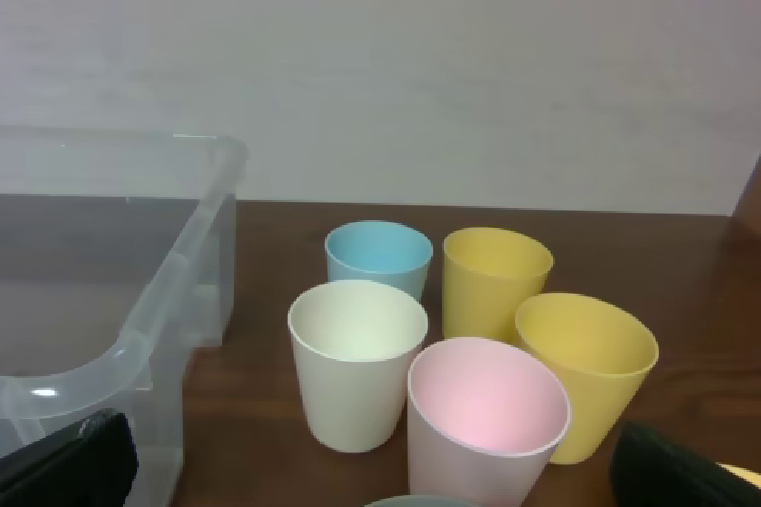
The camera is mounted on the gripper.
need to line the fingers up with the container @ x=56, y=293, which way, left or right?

The container @ x=56, y=293? left.

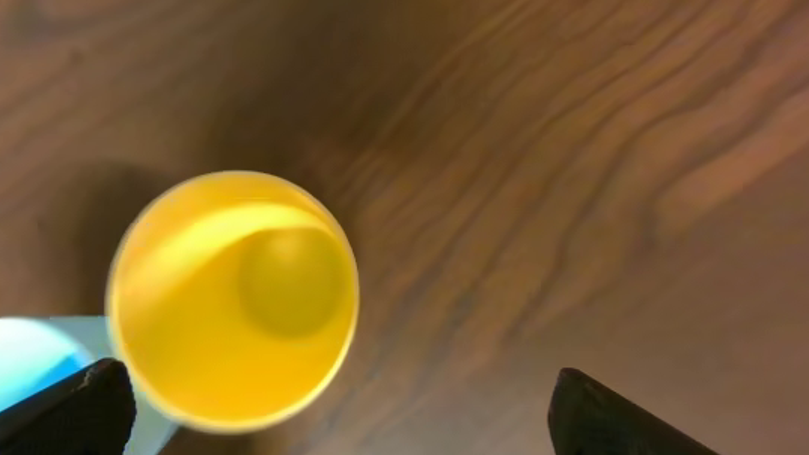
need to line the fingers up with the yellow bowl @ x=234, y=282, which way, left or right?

The yellow bowl @ x=234, y=282? left.

